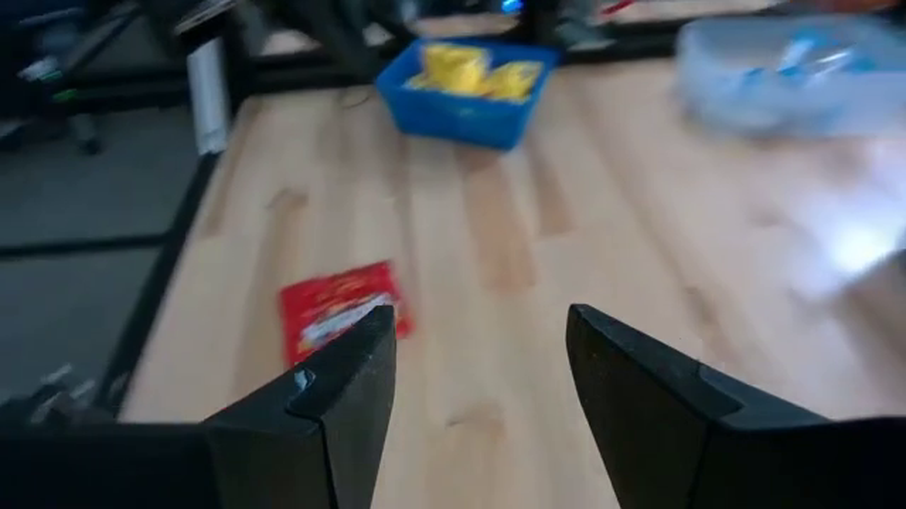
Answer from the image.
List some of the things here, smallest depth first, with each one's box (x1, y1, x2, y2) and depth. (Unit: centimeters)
- red snack packet: [279, 262, 412, 366], 31.7 cm
- clear plastic container: [678, 16, 906, 137], 40.5 cm
- blue plastic bin: [377, 38, 559, 150], 42.8 cm
- yellow snack packet: [422, 44, 490, 95], 43.0 cm
- yellow snack packet: [486, 61, 542, 102], 43.7 cm

